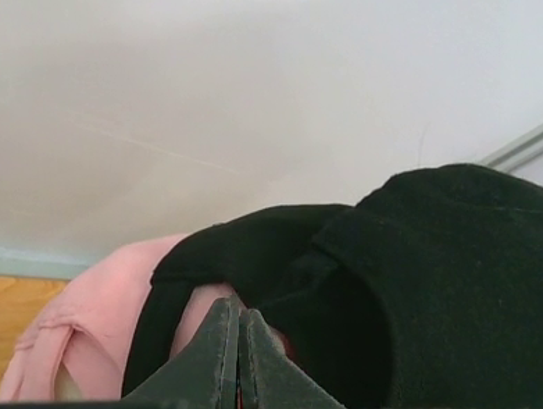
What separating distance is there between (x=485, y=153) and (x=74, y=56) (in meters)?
0.583

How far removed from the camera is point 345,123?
60.7 cm

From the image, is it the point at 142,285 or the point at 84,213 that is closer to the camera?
the point at 142,285

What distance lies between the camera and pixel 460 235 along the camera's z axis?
0.503 feet

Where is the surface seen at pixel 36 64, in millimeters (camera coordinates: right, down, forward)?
(-178, -105, 408)

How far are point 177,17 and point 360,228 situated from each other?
31.7 cm

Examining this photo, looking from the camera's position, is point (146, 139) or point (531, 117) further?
point (531, 117)

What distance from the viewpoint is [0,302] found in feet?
1.910

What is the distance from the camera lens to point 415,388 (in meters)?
0.133

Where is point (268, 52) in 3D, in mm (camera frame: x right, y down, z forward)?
(-3, -130, 478)

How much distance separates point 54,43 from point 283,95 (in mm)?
218

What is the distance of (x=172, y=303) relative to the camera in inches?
6.73

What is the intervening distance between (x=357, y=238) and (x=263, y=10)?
33.0cm

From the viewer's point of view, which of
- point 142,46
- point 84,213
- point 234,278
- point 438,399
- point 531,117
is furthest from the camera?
point 531,117

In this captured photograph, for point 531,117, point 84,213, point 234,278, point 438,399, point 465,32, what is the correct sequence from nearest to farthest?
point 438,399 → point 234,278 → point 465,32 → point 84,213 → point 531,117

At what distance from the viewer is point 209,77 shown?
0.480 meters

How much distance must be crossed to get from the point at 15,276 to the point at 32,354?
1.551 feet

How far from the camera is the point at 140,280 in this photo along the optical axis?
0.190 metres

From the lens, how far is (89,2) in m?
0.379

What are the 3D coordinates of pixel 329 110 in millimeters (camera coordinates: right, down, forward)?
(60, -97, 580)

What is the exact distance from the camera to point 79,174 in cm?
54.0

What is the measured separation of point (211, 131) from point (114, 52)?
145 mm

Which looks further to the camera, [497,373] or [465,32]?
[465,32]
